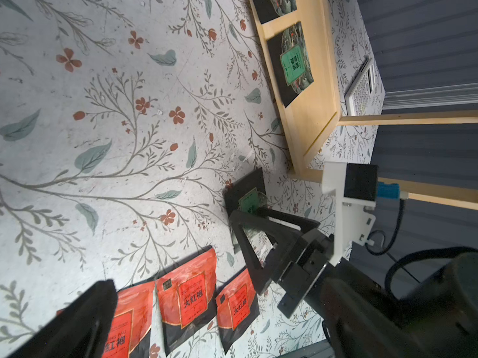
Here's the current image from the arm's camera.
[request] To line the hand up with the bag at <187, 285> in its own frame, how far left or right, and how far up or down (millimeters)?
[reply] To center the bag at <187, 285> on the tool axis, the gripper moves 31mm left and 131mm down.
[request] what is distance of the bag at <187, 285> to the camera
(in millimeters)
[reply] Looking through the camera, the bag at <187, 285> is about 242mm away.
